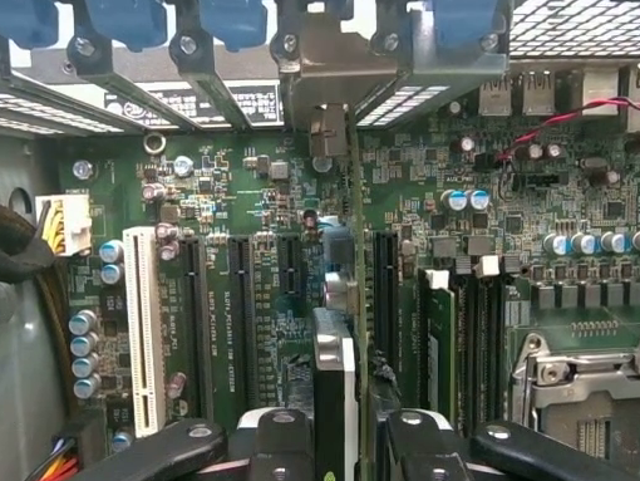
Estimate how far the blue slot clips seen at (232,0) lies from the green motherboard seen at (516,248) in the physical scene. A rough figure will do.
Measured in 3D, the distance from the green motherboard seen at (516,248) to the blue slot clips seen at (232,0) is 0.17 meters.
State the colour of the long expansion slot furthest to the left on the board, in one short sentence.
The slot is white.
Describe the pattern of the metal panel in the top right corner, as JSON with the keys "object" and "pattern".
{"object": "metal panel", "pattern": "perforated grid of holes"}
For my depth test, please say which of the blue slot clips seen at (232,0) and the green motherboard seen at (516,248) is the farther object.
Out of the blue slot clips seen at (232,0) and the green motherboard seen at (516,248), the one further from the camera is the green motherboard.
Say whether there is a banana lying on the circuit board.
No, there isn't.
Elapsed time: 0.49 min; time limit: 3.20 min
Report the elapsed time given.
0.49 min
